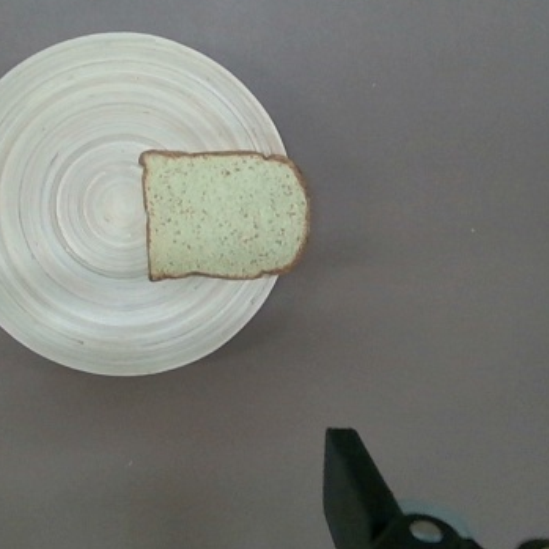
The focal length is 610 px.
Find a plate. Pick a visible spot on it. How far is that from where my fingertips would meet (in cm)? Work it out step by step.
Where the fingertips would meet: at (147, 440), depth ≈ 16.4 cm
Plate: at (46, 217), depth ≈ 55.3 cm
Ahead = object depth - fingertip depth = 55.3 - 16.4 = 38.9 cm
Right of the fingertips ≈ -11.6 cm
Down from the fingertips ≈ -5.5 cm
Distance = √(ahead² + right² + down²) = √(38.9² + (-11.6)² + (-5.5)²) = 41.0 cm
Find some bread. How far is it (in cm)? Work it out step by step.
Pixel: (228, 214)
Edges: (146, 216), (308, 213)
Apparent size = √((308 - 146)² + (216 - 213)²) = 162 px
Real size ≈ 14.0 cm
Depth = focal length · real size / apparent size = 610 · 14.0 / 162 = 52.7 cm
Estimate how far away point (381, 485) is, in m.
0.122
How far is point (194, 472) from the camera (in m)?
0.604
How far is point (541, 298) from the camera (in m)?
0.581
